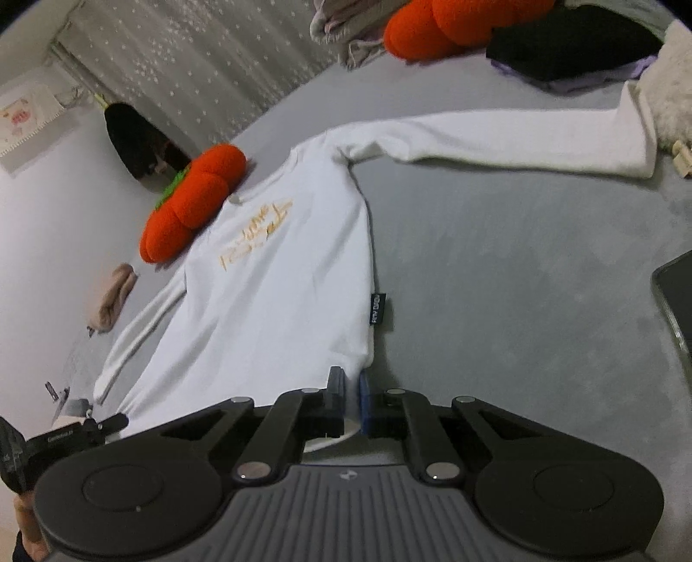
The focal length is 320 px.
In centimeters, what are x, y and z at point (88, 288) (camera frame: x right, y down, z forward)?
(-174.2, -7.4, 165.8)

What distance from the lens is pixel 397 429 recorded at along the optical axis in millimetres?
90

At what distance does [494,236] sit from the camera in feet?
0.616

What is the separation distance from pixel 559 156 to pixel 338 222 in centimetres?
19.9

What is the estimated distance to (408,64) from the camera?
1.747 feet

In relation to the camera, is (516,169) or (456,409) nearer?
(456,409)

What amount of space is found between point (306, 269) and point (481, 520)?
253 millimetres

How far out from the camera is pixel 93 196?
182.5 cm

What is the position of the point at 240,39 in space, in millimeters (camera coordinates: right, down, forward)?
(-794, -1926, 1709)

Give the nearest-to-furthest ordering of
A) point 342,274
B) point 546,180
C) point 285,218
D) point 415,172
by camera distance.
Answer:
point 546,180 < point 342,274 < point 415,172 < point 285,218

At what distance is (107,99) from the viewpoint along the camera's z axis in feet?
6.101

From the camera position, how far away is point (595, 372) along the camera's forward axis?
0.110 m

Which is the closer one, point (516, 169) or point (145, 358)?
point (516, 169)

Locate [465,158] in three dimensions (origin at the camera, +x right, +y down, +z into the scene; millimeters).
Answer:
(100, -120, 243)

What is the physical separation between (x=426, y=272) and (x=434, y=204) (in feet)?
0.227

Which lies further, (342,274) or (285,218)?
(285,218)

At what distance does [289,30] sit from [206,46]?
66.6 cm

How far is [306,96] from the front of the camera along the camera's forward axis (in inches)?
37.31

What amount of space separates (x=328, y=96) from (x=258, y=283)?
0.673 m

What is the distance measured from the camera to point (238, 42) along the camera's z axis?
172.5cm

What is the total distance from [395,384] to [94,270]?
2383 millimetres

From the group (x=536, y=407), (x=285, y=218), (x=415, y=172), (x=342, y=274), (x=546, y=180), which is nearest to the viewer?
(x=536, y=407)

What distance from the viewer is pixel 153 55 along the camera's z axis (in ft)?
5.508
